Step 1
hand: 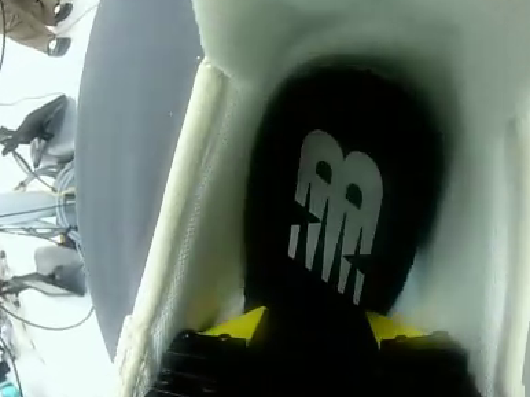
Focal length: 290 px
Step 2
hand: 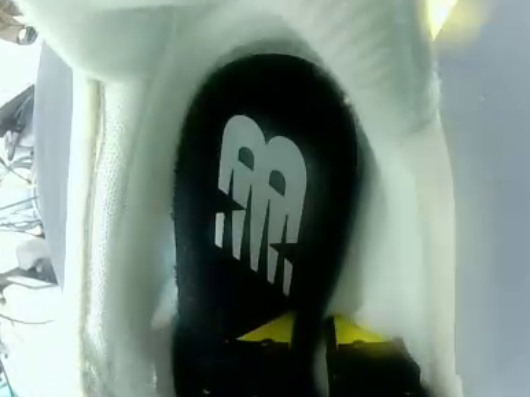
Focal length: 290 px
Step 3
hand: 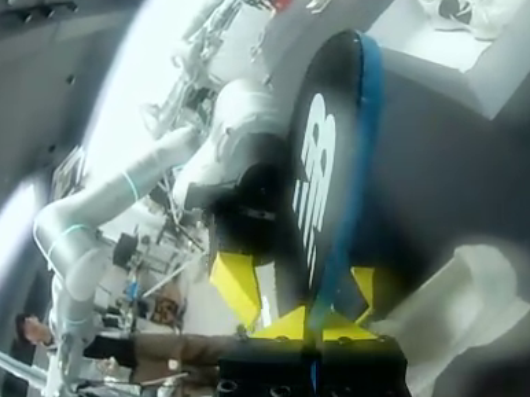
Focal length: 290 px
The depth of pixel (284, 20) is 2569 mm.
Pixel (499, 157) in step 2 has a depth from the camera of 99 mm.
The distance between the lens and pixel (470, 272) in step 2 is 109 mm.
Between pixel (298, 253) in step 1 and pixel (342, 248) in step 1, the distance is 16 mm.
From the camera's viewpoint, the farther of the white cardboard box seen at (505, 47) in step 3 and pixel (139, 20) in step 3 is pixel (139, 20) in step 3.
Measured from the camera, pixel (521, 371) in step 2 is 109 mm away.
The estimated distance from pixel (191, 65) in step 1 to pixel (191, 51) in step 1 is 9 mm.
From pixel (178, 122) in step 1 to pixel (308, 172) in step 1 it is 85 mm.
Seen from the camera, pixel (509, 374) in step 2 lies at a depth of 111 mm.
